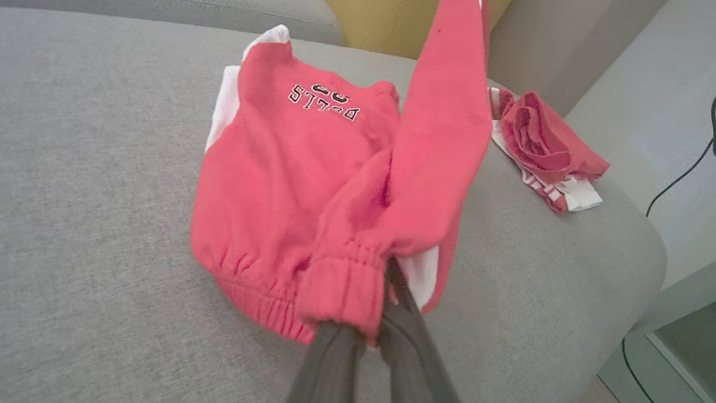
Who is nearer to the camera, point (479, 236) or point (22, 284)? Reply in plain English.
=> Comparing point (479, 236) with point (22, 284), the nearer to the camera is point (22, 284).
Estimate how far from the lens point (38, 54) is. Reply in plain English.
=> The distance from the camera to point (38, 54) is 239mm.
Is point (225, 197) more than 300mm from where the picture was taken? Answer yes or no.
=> No.
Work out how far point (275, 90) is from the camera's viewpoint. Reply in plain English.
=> The distance from the camera to point (275, 90) comes out to 275mm.
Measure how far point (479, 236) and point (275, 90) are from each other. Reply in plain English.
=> Straight-line distance, point (479, 236) to point (275, 90): 207mm.
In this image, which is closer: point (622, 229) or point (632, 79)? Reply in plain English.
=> When point (622, 229) and point (632, 79) are compared by distance to the camera, the closer is point (622, 229).
